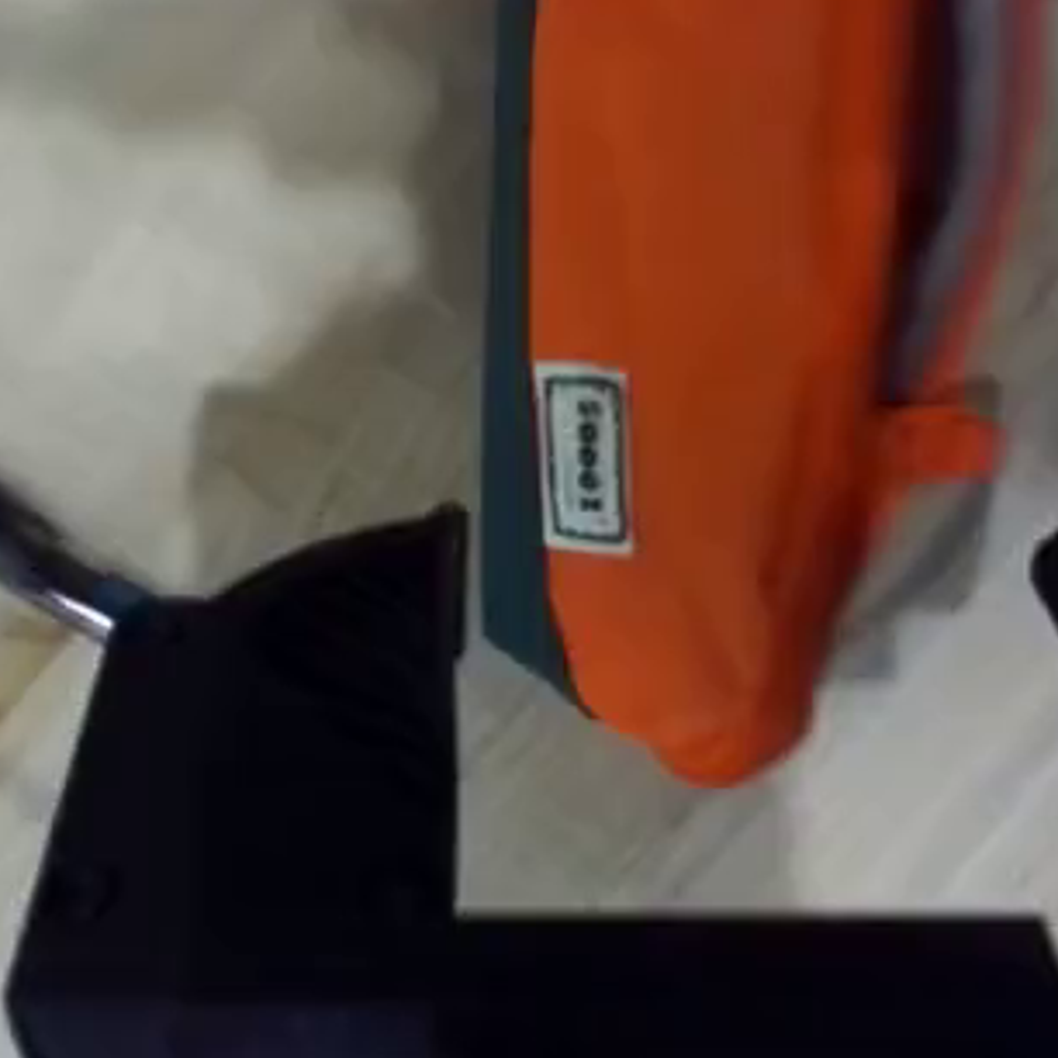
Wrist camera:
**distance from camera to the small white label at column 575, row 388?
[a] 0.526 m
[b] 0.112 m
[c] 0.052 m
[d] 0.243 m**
d

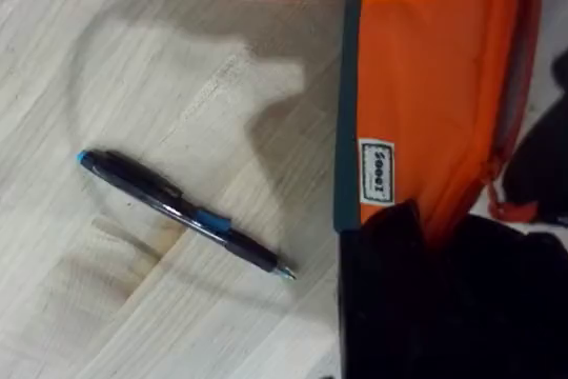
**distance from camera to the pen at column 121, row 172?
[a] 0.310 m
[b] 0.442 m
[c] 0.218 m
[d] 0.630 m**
c

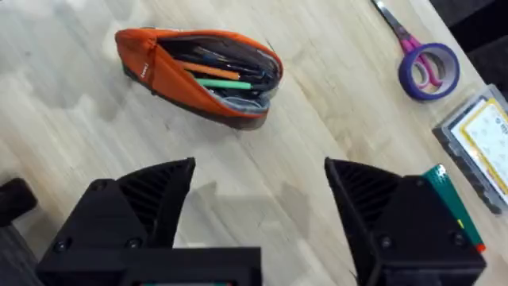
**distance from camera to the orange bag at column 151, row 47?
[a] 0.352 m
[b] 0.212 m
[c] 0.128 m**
a

